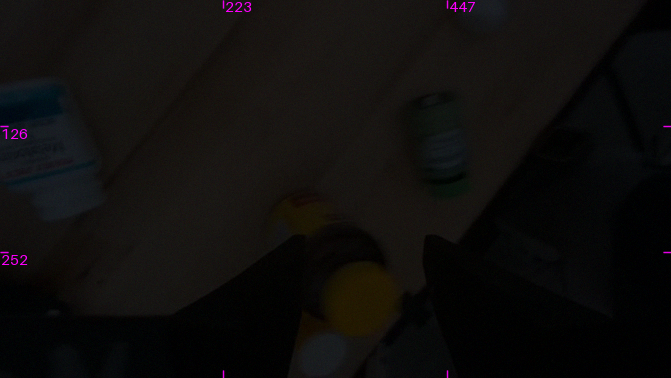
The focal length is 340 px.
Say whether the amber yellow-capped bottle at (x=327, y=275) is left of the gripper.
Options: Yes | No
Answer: Yes
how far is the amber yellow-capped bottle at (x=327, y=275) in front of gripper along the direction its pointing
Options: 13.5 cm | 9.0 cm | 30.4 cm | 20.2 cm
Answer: 9.0 cm
